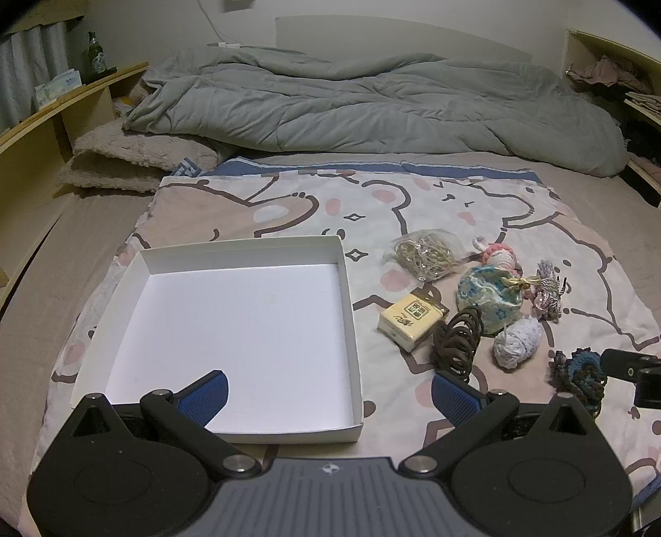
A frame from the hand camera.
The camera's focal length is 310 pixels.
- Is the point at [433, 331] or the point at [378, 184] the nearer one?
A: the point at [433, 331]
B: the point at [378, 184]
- A
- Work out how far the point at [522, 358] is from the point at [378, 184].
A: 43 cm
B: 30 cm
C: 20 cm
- A
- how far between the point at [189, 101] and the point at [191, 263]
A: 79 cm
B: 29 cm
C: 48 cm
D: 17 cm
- C
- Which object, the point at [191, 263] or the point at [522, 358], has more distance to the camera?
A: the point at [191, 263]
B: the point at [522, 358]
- A
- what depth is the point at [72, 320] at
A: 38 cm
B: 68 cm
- A
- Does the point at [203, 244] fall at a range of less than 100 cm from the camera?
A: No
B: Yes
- B
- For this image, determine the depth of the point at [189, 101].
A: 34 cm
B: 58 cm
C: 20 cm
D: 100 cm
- B
